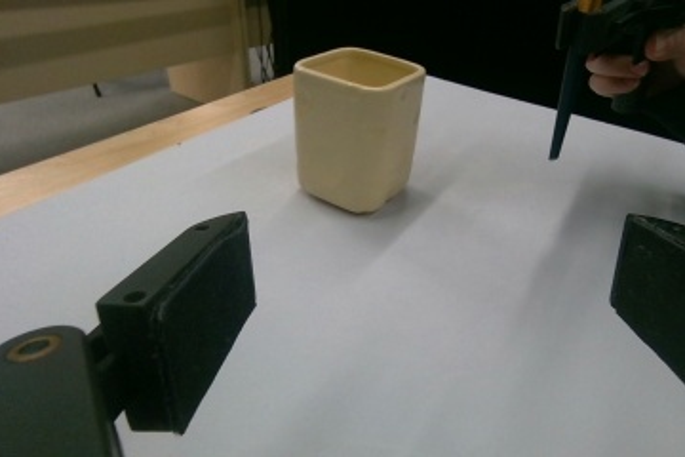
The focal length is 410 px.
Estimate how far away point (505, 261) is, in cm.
32.4
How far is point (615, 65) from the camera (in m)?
0.317
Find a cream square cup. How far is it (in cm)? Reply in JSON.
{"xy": [371, 174], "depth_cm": 32.2}
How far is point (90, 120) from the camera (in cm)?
189.5
